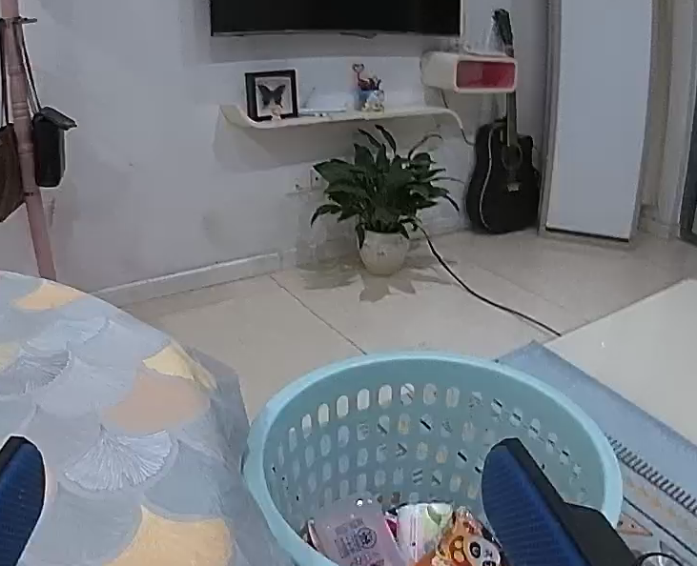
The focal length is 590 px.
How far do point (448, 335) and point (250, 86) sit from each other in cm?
106.2

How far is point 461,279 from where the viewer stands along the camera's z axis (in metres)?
2.21

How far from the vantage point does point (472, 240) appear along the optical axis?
2.56 m

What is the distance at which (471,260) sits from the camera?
237.5 centimetres

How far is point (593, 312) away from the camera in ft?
6.58

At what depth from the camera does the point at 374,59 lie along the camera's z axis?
215.2 cm

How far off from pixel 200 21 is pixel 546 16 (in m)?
1.72

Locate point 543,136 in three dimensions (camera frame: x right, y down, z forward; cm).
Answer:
(96.7, -70.8, 270.4)

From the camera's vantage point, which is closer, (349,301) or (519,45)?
(349,301)

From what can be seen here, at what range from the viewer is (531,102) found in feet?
8.70

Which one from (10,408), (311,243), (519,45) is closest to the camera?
(10,408)

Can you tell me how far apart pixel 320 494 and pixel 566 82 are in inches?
93.91

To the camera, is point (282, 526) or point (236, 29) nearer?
point (282, 526)

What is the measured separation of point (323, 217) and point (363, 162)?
10.68 inches

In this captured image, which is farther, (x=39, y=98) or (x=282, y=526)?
(x=39, y=98)

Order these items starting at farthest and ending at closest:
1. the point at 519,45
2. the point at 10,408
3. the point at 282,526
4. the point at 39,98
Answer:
1. the point at 519,45
2. the point at 39,98
3. the point at 282,526
4. the point at 10,408

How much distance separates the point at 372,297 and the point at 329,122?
633 mm

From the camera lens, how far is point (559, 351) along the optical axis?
99.2 centimetres

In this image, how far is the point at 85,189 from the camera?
1747 millimetres

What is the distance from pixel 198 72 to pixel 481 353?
50.18 inches

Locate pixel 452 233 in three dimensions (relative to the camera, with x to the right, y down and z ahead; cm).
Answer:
(47.4, -22.2, 263.6)

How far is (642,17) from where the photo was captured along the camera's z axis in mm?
2148

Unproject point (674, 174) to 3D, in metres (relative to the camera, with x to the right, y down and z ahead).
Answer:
(1.659, -0.540, 2.602)
